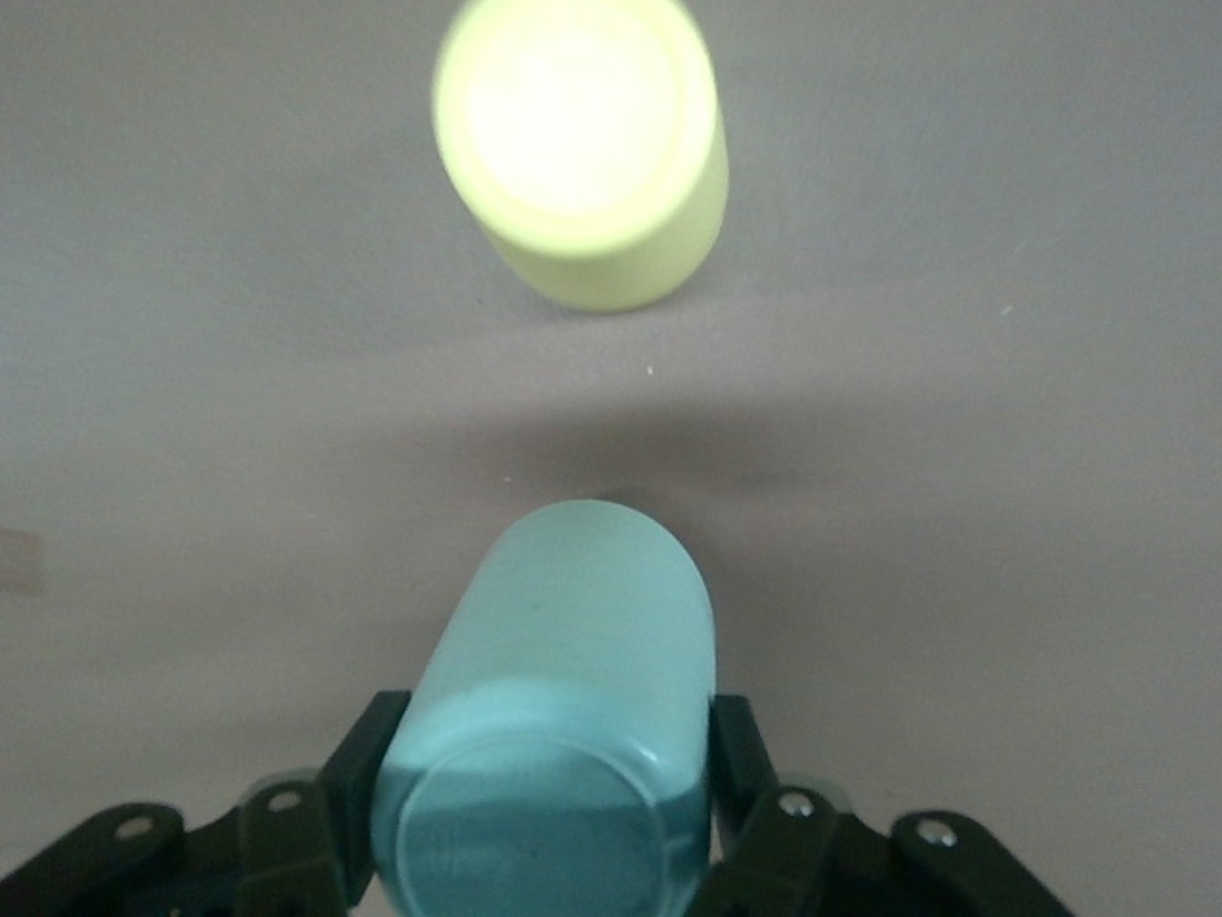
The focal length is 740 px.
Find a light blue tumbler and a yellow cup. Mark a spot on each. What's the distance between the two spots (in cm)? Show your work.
Light blue tumbler: pixel (541, 791), depth ≈ 11.7 cm
Yellow cup: pixel (575, 106), depth ≈ 14.2 cm
Difference in the image plane ≈ 12.1 cm
Depth difference = 14.2 - 11.7 = 2.5 cm
Distance = √(difference in the image plane² + depth difference²) = √(12.1² + 2.5²) = 12.4 cm
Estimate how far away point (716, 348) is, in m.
0.23
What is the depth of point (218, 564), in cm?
25.2
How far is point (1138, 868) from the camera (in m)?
0.25
